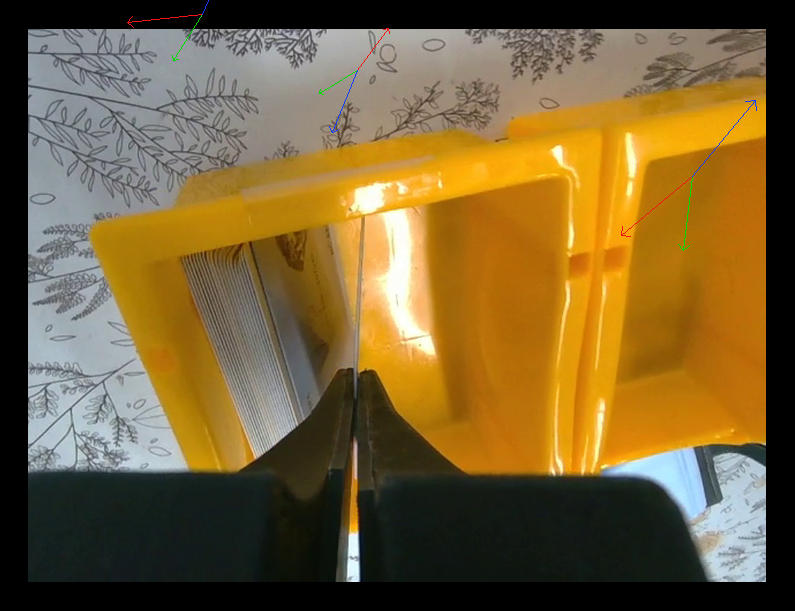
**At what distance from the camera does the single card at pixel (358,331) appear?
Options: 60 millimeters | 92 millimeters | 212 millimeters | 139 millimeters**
212 millimeters

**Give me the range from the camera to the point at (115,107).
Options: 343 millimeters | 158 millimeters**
158 millimeters

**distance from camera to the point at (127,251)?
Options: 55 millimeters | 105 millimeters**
105 millimeters

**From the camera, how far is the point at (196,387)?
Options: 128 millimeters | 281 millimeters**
128 millimeters

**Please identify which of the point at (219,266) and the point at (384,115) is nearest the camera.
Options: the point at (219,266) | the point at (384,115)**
the point at (219,266)

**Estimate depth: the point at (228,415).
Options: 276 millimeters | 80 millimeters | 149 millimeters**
149 millimeters

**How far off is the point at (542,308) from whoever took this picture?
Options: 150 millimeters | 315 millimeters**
150 millimeters

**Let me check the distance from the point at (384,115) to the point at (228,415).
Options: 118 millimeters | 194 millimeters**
118 millimeters

